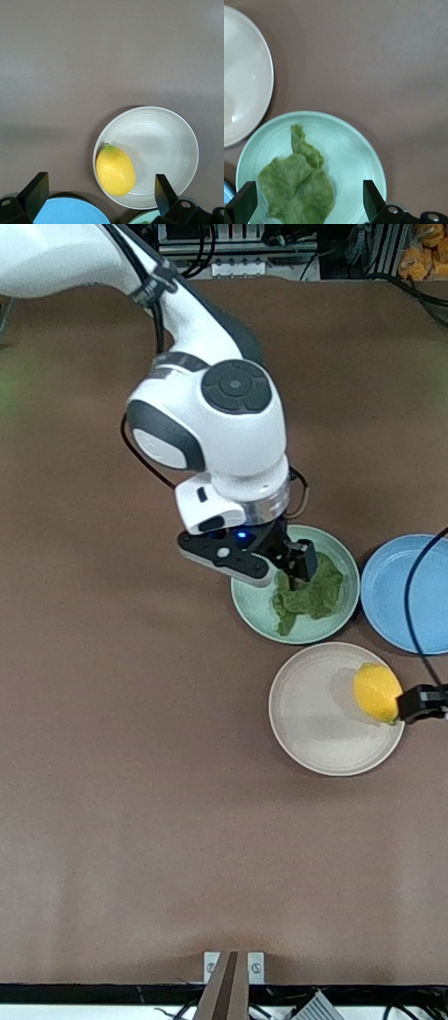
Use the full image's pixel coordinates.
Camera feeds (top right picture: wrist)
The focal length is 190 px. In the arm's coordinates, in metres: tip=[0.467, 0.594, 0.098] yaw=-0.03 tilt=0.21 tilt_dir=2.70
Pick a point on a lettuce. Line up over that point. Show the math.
Lettuce: at (297, 190)
Spot straight below the gripper: (326, 158)
Gap right in the picture ≈ -0.039 m
Gap up in the picture ≈ -0.042 m
Picture right, in the arm's axes = (cos(yaw), sin(yaw)) = (cos(-0.03), sin(-0.03)) = (1.000, -0.030)
Picture up, in the arm's axes = (-sin(yaw), cos(yaw)) = (0.030, 1.000)
Move = gap right × picture right + gap up × picture up = -0.039 × (1.000, -0.030) + (-0.042) × (0.030, 1.000) = (-0.040, -0.041) m
New position = tip + move = (0.467, 0.594) + (-0.040, -0.041) = (0.427, 0.553) m
Distance to move = √((-0.040)² + (-0.041)²) = 0.057 m
Lined up before the move (within 0.02 m)? 0.057 ≥ 0.02, so no
